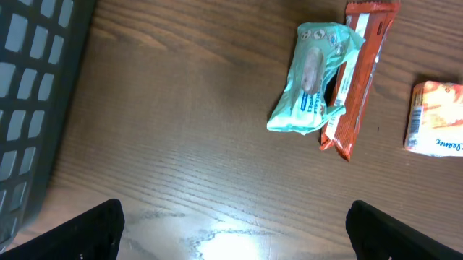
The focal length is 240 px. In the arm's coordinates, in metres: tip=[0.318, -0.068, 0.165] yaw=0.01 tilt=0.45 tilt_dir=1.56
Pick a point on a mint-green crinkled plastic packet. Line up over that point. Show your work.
Mint-green crinkled plastic packet: at (330, 42)
Spot straight below the gripper: (230, 158)
Error right in the picture ≈ 0.093 m
Error up in the picture ≈ 0.116 m
Picture right, in the arm's axes = (cos(yaw), sin(yaw)) = (cos(0.01), sin(0.01)) = (1.000, 0.010)
Picture up, in the arm's axes = (-sin(yaw), cos(yaw)) = (-0.010, 1.000)
Move = error right × picture right + error up × picture up = 0.093 × (1.000, 0.010) + 0.116 × (-0.010, 1.000) = (0.092, 0.117) m
Goal = tip + move = (0.318, -0.068) + (0.092, 0.117) = (0.410, 0.049) m
Length of the move = √(0.092² + 0.117²) = 0.149 m
Lined up before the move (within 0.02 m)? 0.149 ≥ 0.02, so no
